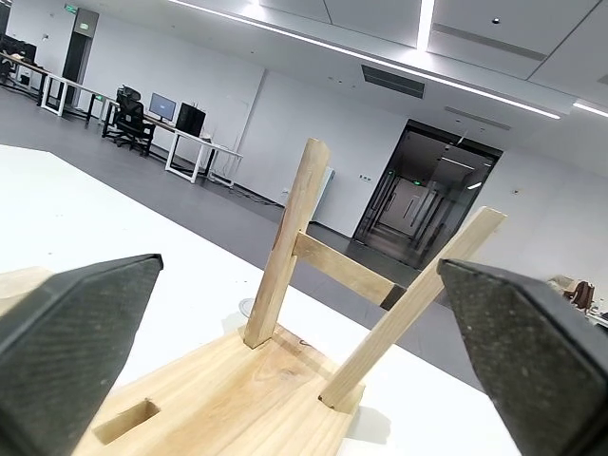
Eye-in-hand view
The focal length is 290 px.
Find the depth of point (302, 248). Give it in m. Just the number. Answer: 0.284
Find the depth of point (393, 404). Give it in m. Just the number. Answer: 0.319
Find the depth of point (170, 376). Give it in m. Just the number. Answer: 0.213
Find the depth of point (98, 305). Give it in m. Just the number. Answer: 0.064
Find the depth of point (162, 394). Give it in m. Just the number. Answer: 0.198
